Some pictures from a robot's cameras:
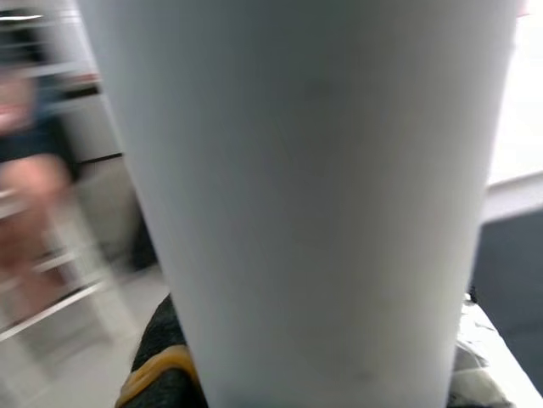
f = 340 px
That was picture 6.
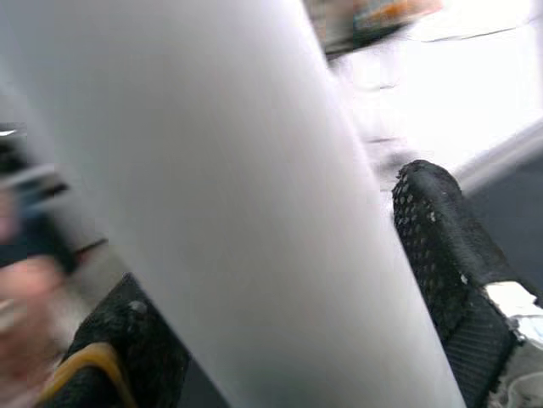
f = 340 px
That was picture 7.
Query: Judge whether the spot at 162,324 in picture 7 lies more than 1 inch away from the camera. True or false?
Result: true
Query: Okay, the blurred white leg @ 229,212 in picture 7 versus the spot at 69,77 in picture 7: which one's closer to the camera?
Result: the blurred white leg @ 229,212 in picture 7
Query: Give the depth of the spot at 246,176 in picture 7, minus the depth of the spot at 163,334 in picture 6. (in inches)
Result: -1.0 inches
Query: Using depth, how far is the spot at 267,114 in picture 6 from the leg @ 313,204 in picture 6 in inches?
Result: approx. 0.6 inches
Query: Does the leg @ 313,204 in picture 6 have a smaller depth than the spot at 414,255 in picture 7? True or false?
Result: true
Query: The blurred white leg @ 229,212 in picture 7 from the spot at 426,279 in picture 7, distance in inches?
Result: approx. 1.7 inches
